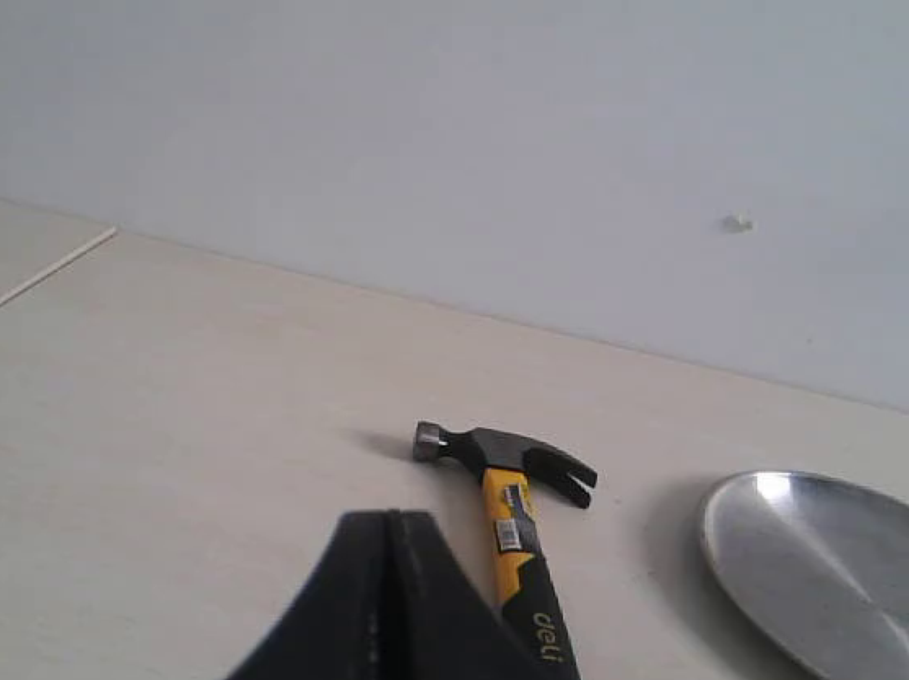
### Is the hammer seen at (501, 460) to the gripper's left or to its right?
right

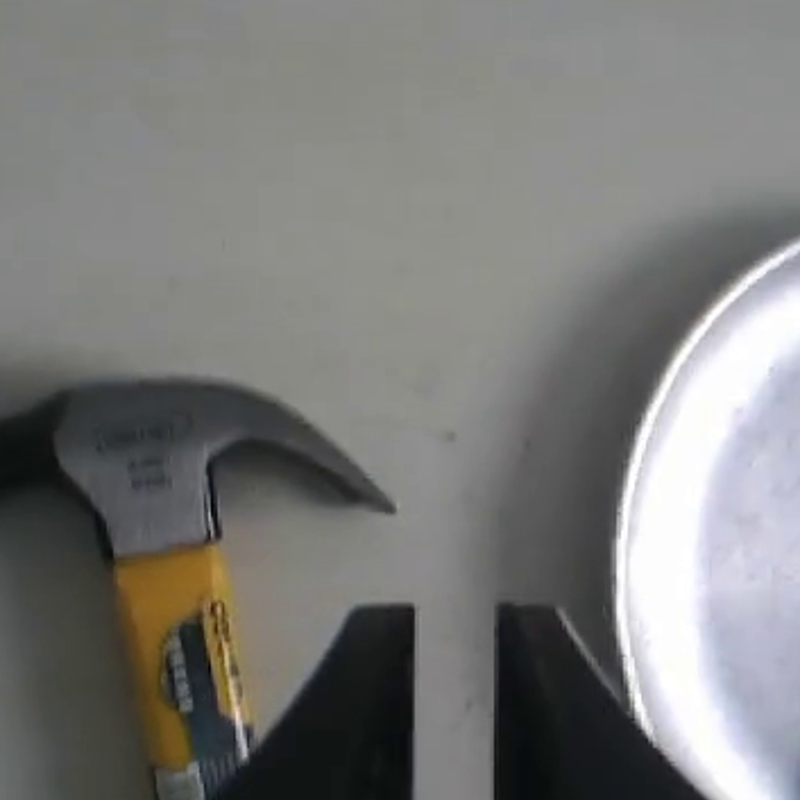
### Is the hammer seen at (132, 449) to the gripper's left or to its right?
left

